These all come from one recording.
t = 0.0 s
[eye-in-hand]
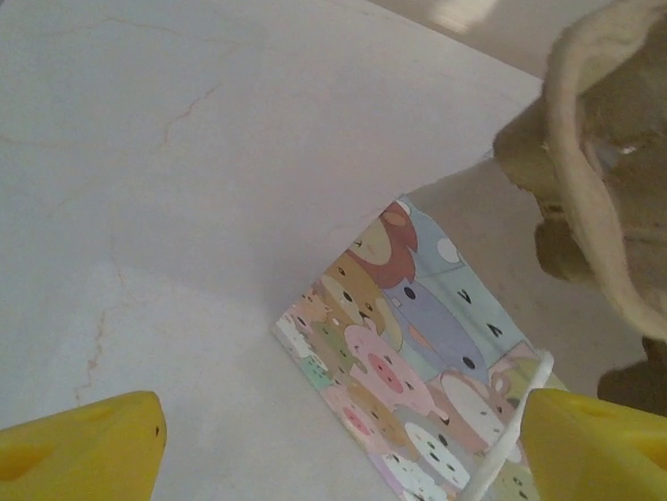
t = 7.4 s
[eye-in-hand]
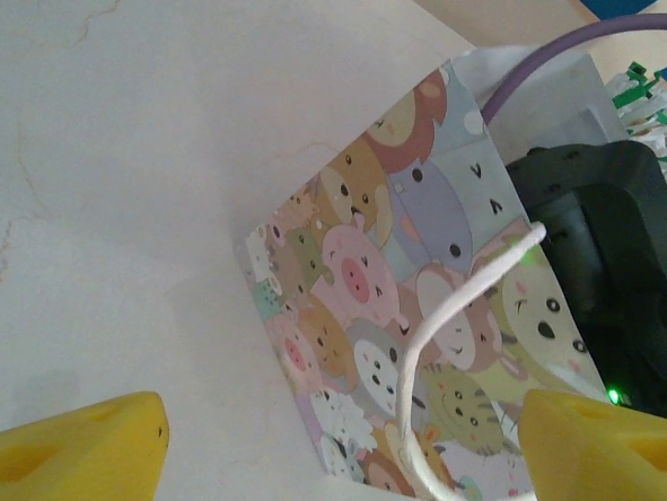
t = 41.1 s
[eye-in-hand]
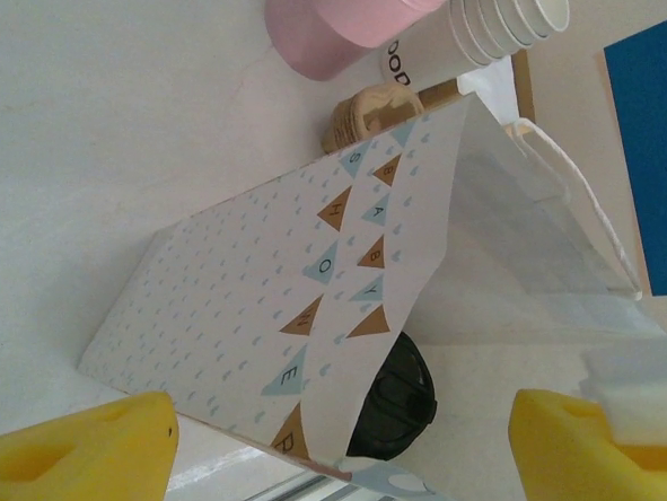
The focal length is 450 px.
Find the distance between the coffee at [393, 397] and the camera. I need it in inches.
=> 11.1 inches
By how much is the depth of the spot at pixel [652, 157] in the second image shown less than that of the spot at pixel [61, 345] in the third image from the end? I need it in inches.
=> 7.0 inches
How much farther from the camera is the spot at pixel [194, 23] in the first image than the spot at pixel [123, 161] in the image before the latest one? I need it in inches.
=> 4.9 inches
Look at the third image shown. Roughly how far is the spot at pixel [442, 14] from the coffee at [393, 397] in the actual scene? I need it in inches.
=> 15.3 inches
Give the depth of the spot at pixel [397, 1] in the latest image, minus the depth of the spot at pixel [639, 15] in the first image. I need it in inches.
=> 8.7 inches
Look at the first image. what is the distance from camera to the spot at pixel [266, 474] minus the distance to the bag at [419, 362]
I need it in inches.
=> 5.3 inches
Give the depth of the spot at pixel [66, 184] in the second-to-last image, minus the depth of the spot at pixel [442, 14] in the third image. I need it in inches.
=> -5.1 inches
